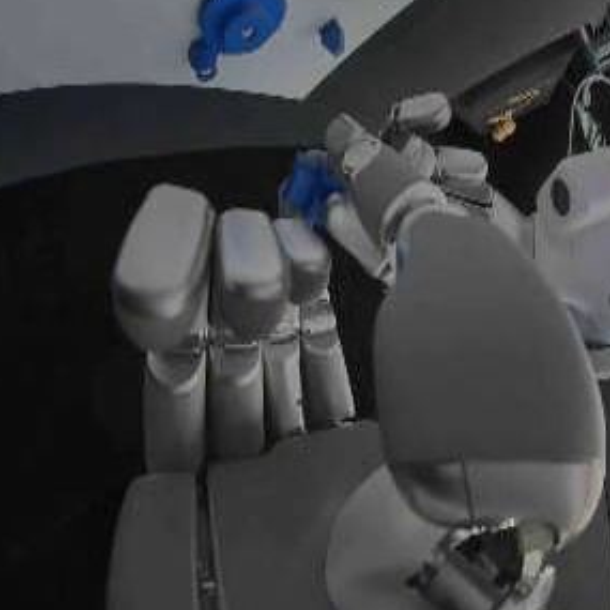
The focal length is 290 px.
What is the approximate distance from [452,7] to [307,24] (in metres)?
0.18

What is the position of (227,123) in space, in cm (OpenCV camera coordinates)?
(-9.5, -16.7, 30.6)

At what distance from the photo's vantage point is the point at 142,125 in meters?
0.23

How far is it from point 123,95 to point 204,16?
9.4 cm

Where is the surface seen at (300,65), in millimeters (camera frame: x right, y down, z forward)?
(-10, -191, 249)

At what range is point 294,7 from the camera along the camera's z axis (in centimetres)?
17.1

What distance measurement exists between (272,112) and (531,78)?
1490 millimetres

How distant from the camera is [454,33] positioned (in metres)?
0.27

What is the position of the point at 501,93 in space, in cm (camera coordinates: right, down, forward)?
(100.8, -87.5, 109.0)

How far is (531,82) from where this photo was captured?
99.1cm

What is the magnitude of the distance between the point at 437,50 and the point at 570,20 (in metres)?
0.30

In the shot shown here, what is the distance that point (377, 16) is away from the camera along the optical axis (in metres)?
0.21

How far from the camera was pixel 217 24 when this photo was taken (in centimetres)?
14.8

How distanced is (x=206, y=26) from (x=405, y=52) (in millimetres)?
269

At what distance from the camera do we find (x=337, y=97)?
356 mm

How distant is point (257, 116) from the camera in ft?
1.06

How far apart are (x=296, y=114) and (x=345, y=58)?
0.11 m

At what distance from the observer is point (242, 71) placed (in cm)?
22.4
